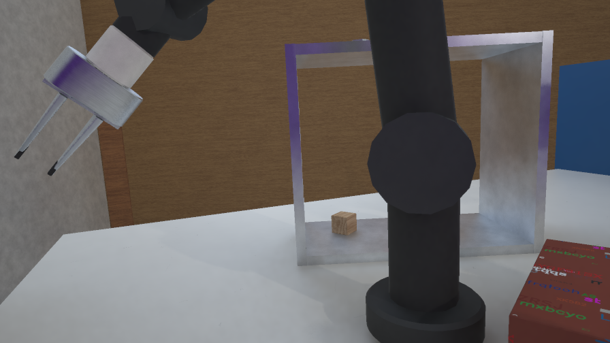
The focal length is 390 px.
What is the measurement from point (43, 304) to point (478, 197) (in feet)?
2.898

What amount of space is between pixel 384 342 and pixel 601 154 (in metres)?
1.110

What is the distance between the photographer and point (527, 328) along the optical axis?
271mm

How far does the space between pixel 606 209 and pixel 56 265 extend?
1.033 meters

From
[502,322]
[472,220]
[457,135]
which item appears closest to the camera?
[457,135]

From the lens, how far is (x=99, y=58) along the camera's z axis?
53.3 centimetres

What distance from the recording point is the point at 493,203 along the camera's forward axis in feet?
2.280

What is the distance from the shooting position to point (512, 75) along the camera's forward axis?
611 millimetres

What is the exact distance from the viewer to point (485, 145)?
2.335 ft

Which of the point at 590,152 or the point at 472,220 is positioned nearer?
the point at 472,220

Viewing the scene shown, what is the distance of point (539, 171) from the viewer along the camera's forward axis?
0.559m

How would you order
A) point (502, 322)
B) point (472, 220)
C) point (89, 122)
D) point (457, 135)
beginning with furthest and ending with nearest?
point (472, 220), point (89, 122), point (502, 322), point (457, 135)

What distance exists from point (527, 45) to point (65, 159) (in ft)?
2.283

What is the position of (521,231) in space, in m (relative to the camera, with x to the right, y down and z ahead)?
(0.341, 0.094, 0.609)

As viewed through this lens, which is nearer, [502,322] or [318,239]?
[502,322]

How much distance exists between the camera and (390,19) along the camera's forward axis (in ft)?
1.097

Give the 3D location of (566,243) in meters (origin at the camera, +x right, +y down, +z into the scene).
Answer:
(0.274, 0.076, 0.405)

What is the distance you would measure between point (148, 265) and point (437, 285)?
452 mm

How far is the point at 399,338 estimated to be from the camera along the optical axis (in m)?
0.354

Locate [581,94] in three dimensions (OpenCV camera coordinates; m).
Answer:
(0.830, -0.232, 1.159)

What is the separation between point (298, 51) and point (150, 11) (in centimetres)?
20.7

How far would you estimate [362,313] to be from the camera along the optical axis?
1.428ft

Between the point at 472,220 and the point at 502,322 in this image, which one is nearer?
the point at 502,322
